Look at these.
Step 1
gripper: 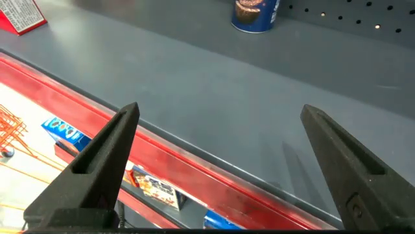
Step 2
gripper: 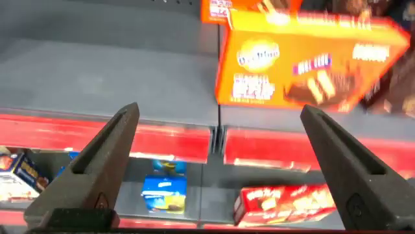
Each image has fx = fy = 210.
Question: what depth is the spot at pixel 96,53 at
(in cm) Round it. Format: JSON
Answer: {"result_cm": 32}

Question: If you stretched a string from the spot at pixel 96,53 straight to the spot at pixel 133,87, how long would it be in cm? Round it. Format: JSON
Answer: {"result_cm": 10}

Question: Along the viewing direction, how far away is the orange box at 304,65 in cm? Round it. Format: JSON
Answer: {"result_cm": 22}

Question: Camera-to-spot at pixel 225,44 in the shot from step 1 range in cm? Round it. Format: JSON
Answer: {"result_cm": 30}

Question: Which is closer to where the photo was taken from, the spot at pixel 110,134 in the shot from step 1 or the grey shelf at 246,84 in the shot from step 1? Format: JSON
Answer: {"result": "spot at pixel 110,134 in the shot from step 1"}

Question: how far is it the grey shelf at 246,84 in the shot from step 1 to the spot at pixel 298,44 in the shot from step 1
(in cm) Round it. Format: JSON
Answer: {"result_cm": 12}

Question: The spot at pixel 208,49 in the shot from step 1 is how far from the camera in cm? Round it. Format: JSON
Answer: {"result_cm": 29}

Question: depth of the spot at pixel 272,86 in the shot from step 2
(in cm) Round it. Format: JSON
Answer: {"result_cm": 25}

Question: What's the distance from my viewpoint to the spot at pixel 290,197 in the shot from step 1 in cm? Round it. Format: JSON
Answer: {"result_cm": 18}

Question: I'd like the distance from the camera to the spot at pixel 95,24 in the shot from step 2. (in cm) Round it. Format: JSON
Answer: {"result_cm": 36}

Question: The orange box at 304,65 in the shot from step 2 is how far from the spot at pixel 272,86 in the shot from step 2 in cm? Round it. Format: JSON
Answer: {"result_cm": 4}

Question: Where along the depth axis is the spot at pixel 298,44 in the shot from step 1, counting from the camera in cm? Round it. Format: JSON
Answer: {"result_cm": 31}

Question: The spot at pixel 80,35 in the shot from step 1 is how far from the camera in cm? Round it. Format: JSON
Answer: {"result_cm": 30}

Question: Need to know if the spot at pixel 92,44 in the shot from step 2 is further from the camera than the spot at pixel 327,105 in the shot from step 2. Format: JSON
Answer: {"result": true}

